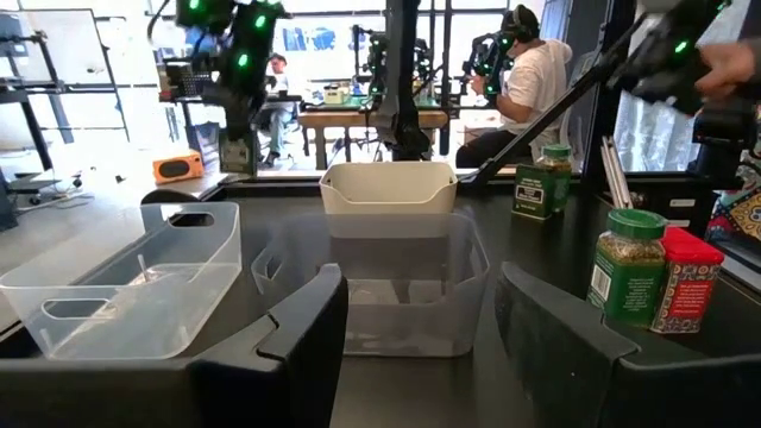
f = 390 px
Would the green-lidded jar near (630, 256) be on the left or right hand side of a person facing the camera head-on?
Left.
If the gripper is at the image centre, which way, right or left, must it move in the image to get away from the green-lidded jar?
Left.
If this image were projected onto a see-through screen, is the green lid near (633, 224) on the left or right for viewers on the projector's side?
Right.
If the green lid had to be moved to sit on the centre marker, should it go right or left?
Left.
